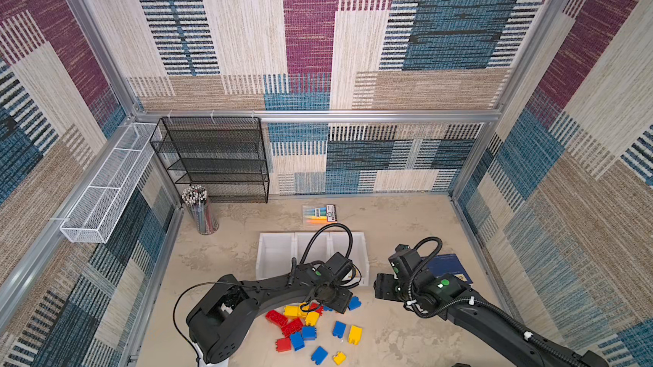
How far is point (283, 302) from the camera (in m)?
0.582
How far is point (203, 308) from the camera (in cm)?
50.7
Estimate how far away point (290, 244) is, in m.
0.979
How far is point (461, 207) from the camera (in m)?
1.231
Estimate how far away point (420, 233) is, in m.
1.107
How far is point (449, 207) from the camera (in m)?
1.188
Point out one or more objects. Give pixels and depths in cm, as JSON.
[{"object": "blue lego in bin", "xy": [298, 343], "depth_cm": 83.2}, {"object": "black wire shelf rack", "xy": [224, 157], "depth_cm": 111.2}, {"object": "blue lego", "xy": [318, 356], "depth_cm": 82.3}, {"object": "yellow lego", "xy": [355, 333], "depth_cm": 84.3}, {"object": "small red lego", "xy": [283, 344], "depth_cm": 84.7}, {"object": "pencil cup with pencils", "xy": [195, 196], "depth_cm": 97.6}]
